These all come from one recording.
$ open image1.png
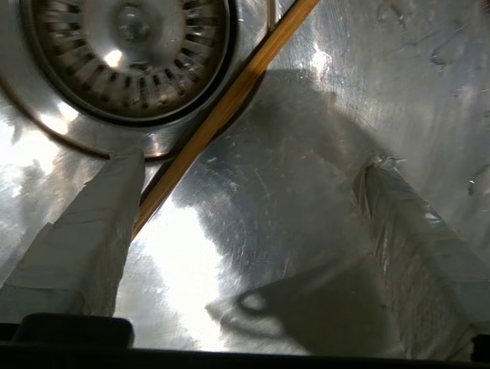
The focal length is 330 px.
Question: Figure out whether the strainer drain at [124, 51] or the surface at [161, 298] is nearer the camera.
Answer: strainer drain at [124, 51]

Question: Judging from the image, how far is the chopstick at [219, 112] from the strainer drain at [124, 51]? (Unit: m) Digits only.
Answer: 0.052

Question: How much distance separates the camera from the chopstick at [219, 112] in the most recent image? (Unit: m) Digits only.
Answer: 0.162

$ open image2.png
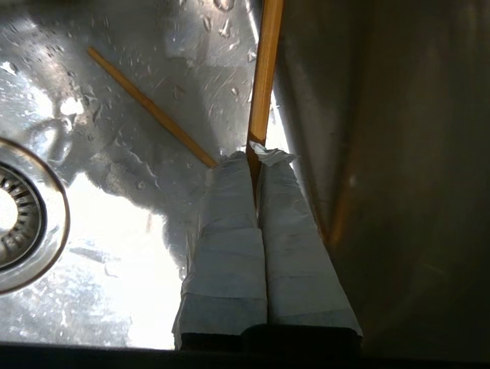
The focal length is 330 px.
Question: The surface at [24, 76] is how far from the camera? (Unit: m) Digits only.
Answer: 0.215

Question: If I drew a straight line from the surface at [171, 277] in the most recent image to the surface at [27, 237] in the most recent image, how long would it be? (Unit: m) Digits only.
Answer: 0.113

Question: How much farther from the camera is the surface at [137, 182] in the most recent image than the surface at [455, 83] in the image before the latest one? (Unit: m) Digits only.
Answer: 0.060

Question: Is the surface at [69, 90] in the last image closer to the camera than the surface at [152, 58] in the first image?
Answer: no

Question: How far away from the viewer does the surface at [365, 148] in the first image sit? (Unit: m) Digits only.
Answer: 0.190

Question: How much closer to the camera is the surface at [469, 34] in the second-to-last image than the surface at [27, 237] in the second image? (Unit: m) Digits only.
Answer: 0.049

